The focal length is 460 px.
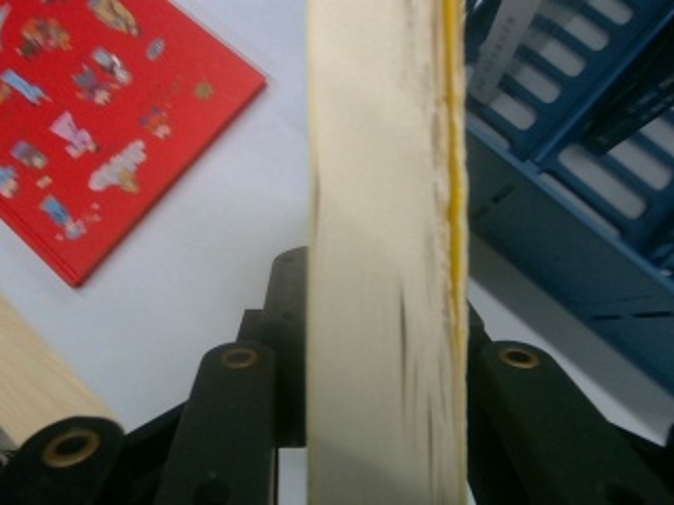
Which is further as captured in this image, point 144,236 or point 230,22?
point 230,22

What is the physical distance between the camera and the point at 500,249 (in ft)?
0.874

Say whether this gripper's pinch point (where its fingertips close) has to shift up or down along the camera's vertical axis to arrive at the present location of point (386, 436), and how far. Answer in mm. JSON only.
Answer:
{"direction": "down", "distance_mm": 18}

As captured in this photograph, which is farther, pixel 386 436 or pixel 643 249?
pixel 643 249

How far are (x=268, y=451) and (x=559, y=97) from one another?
29.7cm

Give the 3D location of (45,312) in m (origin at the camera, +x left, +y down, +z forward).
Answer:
(0.182, 0.037, 0.274)

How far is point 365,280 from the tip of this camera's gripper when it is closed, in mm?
49

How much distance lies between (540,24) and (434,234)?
8.77 inches

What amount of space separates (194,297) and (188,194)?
0.212 feet

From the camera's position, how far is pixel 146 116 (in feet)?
0.921

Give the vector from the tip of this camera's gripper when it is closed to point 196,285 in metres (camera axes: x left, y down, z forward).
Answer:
(0.088, 0.013, 0.162)

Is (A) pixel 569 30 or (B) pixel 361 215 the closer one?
(B) pixel 361 215

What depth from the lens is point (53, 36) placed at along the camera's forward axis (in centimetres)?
28.9

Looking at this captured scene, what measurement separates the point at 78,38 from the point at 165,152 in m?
0.101

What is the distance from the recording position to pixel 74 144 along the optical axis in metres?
0.279

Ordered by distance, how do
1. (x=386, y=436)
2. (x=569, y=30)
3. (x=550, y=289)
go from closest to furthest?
(x=386, y=436), (x=550, y=289), (x=569, y=30)

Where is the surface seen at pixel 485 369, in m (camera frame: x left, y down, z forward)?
(-0.023, 0.018, 0.073)

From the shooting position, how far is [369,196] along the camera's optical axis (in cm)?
6.6

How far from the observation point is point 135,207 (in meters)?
0.273

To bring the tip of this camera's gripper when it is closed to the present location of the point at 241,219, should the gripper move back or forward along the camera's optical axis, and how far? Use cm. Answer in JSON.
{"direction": "forward", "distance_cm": 16.7}

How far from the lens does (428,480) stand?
0.061 m

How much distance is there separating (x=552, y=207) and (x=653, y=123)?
0.483 ft

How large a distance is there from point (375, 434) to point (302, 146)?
0.797 feet

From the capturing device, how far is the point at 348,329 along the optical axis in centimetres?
6.3

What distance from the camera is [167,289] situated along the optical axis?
274 millimetres

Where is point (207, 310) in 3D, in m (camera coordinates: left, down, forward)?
(0.078, 0.035, 0.272)

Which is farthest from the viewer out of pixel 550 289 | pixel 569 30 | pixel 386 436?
pixel 569 30
